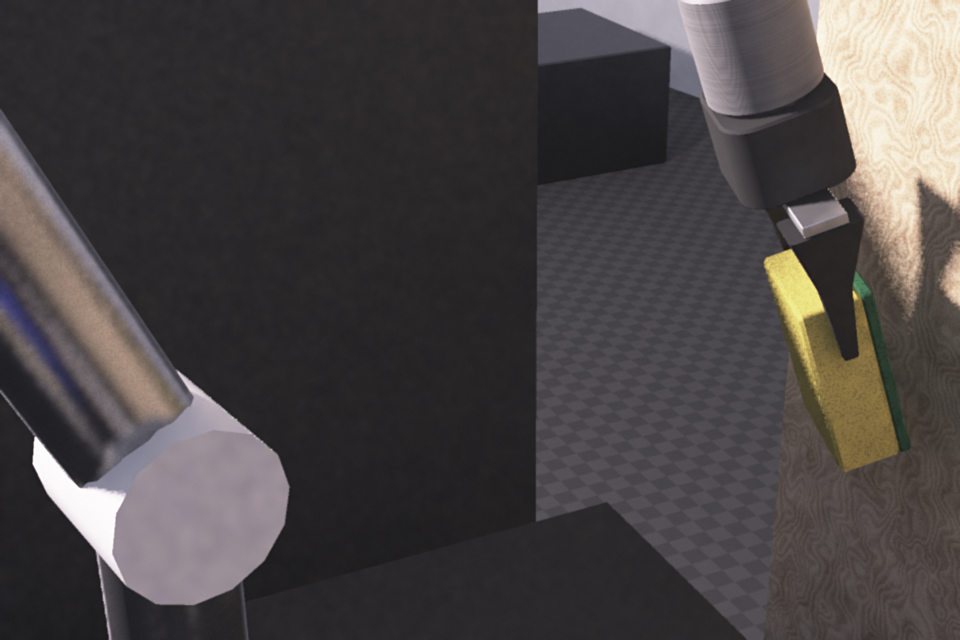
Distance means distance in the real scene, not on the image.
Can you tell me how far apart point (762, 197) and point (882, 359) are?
116 millimetres

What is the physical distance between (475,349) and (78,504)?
43.5 cm

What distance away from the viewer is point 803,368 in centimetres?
75.9

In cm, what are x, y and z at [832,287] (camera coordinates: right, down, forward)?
(16.7, -1.5, 68.5)

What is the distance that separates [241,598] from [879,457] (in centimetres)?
36.0

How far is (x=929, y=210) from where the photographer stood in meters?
0.756

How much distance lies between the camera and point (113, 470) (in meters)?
0.497

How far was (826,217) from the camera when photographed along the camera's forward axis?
0.655m

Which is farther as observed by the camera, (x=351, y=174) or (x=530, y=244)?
(x=530, y=244)

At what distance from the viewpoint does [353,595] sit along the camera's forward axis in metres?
0.784

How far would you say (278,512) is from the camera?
529mm

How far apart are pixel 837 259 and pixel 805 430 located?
0.250 meters

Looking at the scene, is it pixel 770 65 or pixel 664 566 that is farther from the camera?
pixel 664 566

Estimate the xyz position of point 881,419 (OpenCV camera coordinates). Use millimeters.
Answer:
(206, 51, 743)

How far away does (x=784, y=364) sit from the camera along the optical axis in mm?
2576

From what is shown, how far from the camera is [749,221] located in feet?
10.491

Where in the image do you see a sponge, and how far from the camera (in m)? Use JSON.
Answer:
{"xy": [833, 382], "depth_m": 0.729}

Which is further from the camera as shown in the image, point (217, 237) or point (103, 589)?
point (217, 237)
